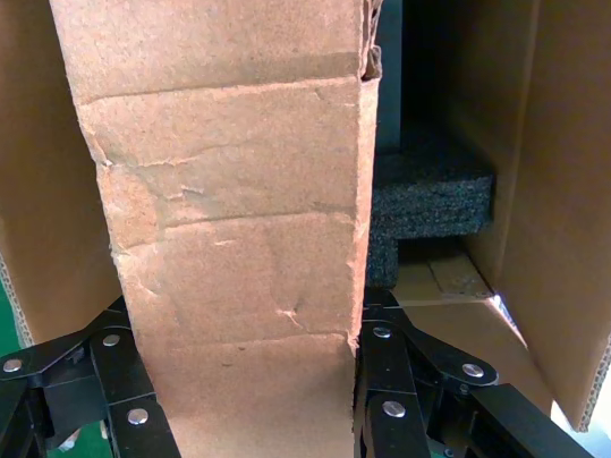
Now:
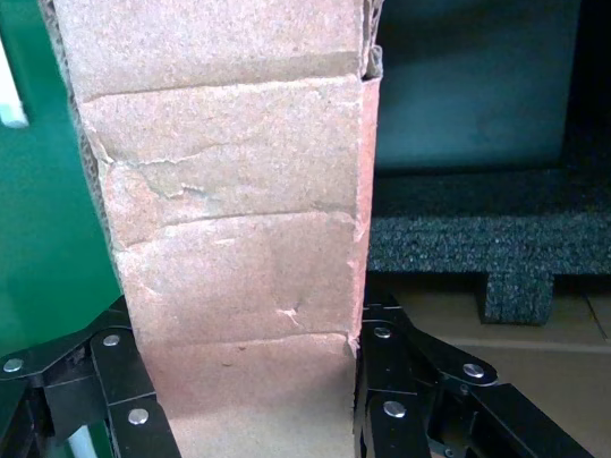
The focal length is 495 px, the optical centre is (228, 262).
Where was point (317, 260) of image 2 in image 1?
moved
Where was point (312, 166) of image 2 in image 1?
moved
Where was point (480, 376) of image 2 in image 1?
on the gripper
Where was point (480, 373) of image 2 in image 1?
on the gripper
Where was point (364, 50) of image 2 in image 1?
on the gripper
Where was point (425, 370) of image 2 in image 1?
on the gripper
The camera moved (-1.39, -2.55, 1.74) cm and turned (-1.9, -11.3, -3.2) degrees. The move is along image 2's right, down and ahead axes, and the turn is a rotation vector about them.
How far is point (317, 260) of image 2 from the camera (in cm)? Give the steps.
In image 1: it moved, so can't triangulate
Depth by eye: about 10.8 cm
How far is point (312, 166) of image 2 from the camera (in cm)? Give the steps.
In image 1: it moved, so can't triangulate
Depth by eye: about 9.8 cm
